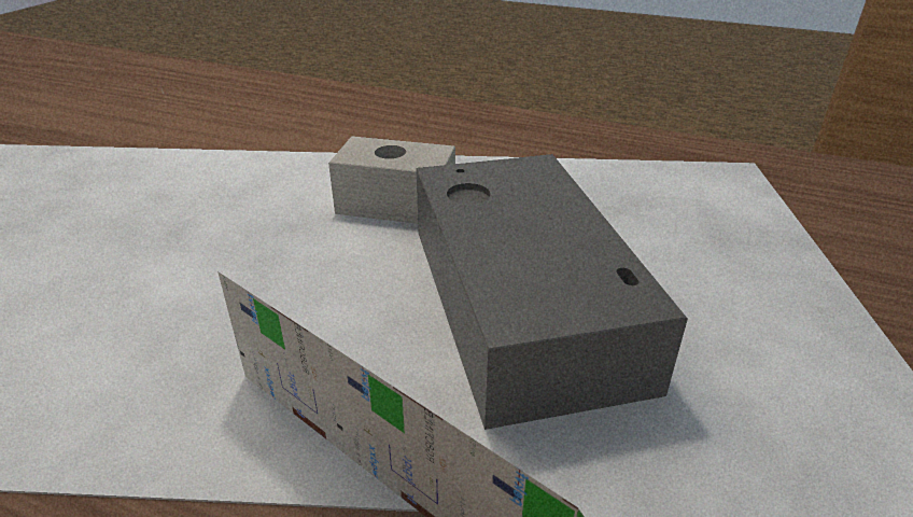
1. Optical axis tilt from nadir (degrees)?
55
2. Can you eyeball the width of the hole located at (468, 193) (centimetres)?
2
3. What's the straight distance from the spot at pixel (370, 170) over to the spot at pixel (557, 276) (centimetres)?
15
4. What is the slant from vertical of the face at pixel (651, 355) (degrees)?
0
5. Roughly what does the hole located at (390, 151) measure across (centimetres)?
2
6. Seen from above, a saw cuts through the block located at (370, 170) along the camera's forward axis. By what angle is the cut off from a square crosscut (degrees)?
12
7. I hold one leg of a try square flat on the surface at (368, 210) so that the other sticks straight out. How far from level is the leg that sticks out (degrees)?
0
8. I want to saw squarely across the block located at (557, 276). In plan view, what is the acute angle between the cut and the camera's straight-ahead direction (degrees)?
77
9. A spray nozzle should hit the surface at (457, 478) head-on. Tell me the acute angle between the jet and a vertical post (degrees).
90
